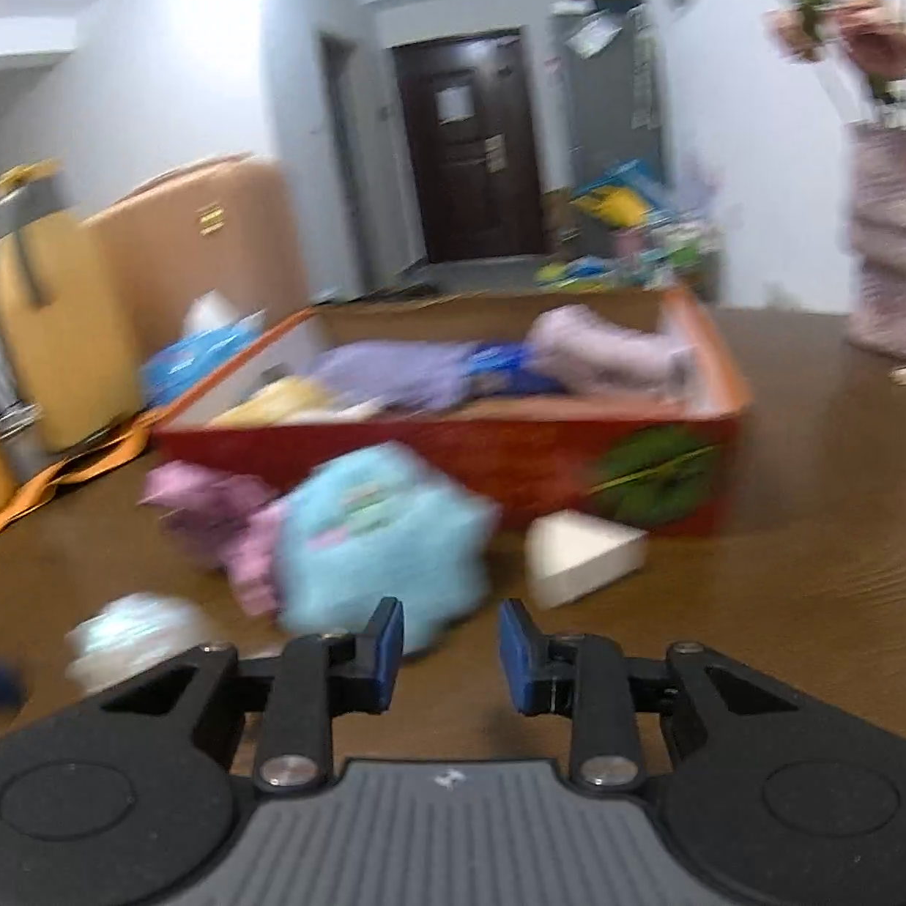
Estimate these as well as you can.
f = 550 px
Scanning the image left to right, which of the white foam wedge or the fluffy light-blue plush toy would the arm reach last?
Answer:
the white foam wedge
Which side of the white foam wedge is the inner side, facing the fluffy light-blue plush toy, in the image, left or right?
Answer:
left
